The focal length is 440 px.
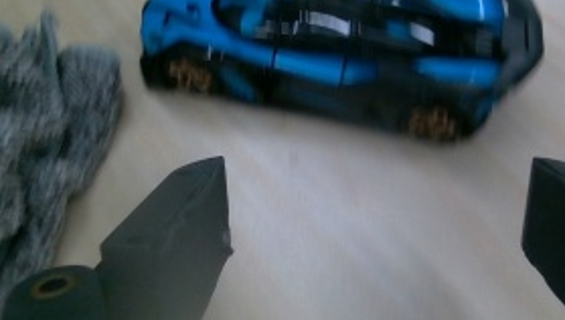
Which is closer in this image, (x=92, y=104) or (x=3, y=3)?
(x=92, y=104)

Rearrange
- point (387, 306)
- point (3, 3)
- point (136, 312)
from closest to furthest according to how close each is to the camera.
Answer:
point (136, 312), point (387, 306), point (3, 3)

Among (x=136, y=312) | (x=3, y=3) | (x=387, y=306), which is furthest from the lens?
(x=3, y=3)

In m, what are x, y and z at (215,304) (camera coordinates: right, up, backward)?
(-0.019, -0.043, -0.134)

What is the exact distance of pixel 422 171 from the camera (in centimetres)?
15.3

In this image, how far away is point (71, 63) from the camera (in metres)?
0.169

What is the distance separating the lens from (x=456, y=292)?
12.9 centimetres

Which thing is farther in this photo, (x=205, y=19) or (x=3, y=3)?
(x=3, y=3)

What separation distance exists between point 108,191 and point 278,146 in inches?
2.36

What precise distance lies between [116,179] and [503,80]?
5.36 inches

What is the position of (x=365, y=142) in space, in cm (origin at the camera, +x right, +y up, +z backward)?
(3.1, 0.6, -16.1)

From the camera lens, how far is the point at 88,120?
6.53 inches

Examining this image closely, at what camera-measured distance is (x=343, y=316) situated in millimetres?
129

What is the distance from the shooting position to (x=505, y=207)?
143 mm

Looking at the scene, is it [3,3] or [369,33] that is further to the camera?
[3,3]

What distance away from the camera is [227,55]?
0.159 meters

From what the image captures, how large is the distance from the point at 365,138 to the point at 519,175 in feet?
0.188

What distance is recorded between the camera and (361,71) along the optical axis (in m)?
0.148

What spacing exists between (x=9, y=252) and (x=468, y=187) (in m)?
0.145

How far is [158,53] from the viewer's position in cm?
17.0

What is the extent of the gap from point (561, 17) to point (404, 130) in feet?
0.359

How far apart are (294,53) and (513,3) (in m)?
0.083

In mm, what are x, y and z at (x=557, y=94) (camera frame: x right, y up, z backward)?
(113, 27, -168)
